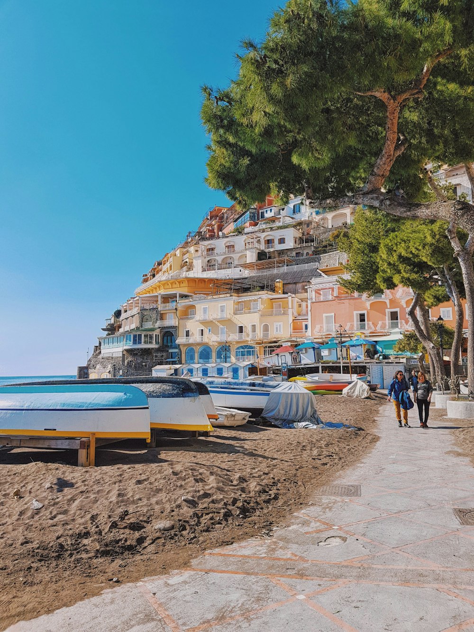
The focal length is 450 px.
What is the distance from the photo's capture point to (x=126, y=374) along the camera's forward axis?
57406 millimetres

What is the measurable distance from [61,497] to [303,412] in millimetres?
8716

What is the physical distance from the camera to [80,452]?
6320 millimetres

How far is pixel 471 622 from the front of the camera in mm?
2490

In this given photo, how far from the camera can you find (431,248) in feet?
52.4

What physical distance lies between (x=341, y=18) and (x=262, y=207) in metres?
71.3

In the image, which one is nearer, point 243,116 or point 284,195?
point 243,116

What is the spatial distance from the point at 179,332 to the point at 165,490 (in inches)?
1949

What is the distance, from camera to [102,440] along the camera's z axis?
274 inches

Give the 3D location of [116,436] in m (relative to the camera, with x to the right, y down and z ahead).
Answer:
(-1.85, 1.86, 6.85)

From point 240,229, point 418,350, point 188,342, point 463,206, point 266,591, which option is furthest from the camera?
point 240,229

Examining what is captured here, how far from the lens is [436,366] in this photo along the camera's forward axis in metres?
18.2

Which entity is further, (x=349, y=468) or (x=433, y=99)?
(x=433, y=99)

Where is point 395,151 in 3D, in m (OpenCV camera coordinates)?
(3.26, -3.37, 9.16)

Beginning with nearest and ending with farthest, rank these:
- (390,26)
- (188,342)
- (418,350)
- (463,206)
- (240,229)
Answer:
1. (390,26)
2. (463,206)
3. (418,350)
4. (188,342)
5. (240,229)

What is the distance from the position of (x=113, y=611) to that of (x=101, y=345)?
218 feet

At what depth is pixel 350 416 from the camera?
14609 mm

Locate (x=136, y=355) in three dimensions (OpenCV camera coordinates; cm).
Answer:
(-1303, 517, 5784)

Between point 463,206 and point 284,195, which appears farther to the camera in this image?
point 284,195

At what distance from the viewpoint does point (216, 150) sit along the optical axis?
32.1ft

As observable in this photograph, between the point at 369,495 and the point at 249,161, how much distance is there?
6973mm

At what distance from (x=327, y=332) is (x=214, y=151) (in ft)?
98.1

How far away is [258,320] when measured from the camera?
46531 mm
